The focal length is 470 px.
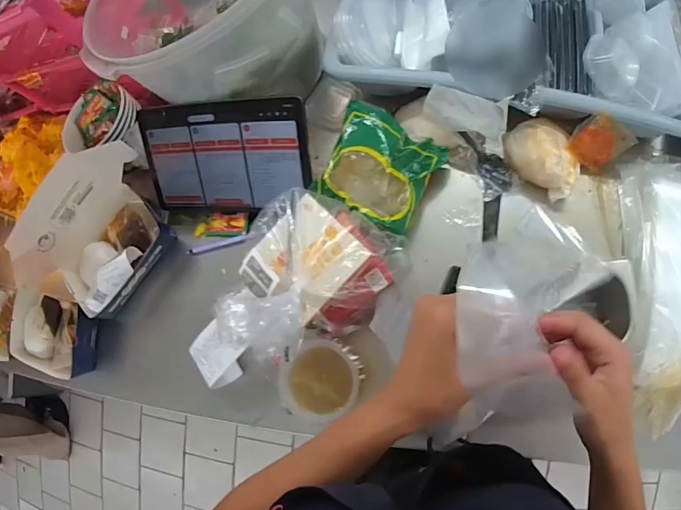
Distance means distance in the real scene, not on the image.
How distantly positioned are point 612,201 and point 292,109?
440mm

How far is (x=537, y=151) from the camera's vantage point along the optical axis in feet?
1.787

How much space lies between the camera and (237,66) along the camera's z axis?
0.531 m

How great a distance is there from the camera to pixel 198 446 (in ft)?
4.981

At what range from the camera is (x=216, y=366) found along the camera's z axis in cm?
57.2

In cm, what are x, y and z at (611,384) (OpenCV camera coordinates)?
(18.6, 8.5, 27.3)

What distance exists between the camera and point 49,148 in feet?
2.413

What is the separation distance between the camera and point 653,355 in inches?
18.37

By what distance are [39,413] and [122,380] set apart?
5.105 feet

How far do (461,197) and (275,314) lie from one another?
31.5 cm

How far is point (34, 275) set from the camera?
2.091ft

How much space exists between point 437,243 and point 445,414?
33.5 centimetres

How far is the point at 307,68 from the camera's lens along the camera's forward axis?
2.116 feet

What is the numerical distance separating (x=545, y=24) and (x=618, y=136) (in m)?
0.226

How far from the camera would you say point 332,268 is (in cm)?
49.3

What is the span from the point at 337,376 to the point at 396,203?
231 millimetres

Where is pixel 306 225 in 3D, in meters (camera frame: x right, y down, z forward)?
(-0.037, -0.032, 0.514)

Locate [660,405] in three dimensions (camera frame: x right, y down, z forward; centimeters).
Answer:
(41.0, 18.3, 47.1)
